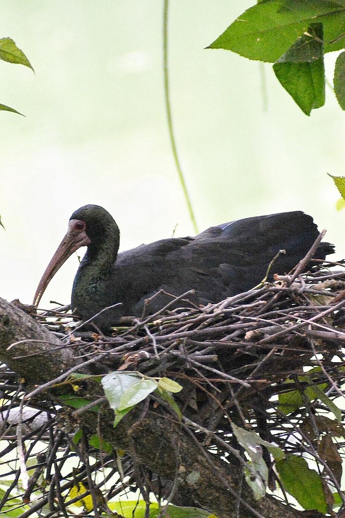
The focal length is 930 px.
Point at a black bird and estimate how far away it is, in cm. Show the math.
Position in the image: (174, 261)
Opposite edges: (39, 282), (332, 246)
Size in pixels = sqrt((332 - 39)^2 + (282 - 246)^2) = 295 px
True size ≈ 48.3 cm
Depth = focal length * true size / size in pixels = 930 * 48.3 / 295 = 152.3 cm
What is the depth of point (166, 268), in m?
1.501
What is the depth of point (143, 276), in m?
1.489
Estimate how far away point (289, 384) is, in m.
1.310
